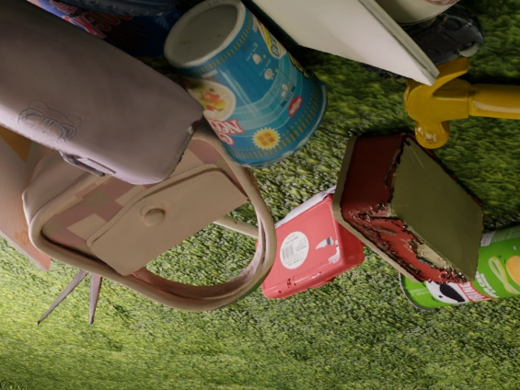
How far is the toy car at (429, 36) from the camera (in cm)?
59.4
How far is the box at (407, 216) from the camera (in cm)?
77.5
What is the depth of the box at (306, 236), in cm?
92.2
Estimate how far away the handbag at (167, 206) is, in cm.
77.9
